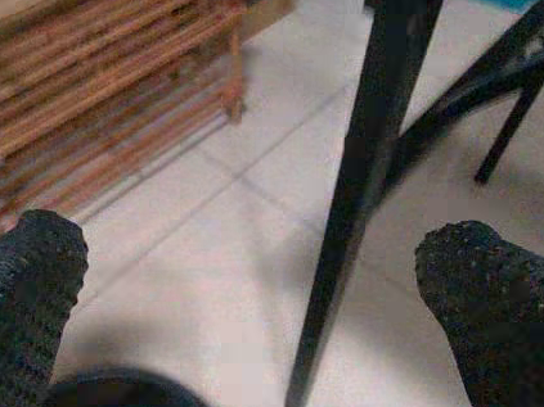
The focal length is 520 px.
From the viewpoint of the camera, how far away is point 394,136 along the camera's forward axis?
32.2cm

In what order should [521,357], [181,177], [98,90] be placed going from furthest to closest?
[181,177]
[98,90]
[521,357]

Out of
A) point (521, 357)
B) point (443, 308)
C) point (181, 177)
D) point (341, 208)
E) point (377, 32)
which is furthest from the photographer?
point (181, 177)

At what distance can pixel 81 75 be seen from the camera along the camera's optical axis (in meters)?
0.818

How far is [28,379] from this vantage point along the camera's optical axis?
0.074 m

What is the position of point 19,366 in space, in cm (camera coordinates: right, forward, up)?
(-3.6, 7.1, -2.3)

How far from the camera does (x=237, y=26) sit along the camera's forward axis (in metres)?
0.923

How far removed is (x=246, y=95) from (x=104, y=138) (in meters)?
0.324

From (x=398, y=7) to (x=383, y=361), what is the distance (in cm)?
66.2

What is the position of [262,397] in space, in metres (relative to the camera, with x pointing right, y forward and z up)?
(-0.014, 0.765, -0.283)

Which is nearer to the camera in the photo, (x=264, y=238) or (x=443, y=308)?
(x=443, y=308)

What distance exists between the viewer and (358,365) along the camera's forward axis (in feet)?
2.623

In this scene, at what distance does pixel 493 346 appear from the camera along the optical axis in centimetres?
8.4

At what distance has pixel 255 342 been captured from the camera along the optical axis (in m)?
0.814

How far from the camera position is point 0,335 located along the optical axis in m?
0.064

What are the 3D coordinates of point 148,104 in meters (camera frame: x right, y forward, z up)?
(-0.262, 1.080, 0.209)

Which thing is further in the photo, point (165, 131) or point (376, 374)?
point (165, 131)

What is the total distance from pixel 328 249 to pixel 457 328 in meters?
0.328

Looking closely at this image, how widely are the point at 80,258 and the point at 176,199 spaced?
89.2cm

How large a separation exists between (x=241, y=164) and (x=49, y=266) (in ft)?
3.128

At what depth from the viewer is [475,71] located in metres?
0.478

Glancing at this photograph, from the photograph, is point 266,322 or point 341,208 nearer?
point 341,208

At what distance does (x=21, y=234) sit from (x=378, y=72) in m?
0.233
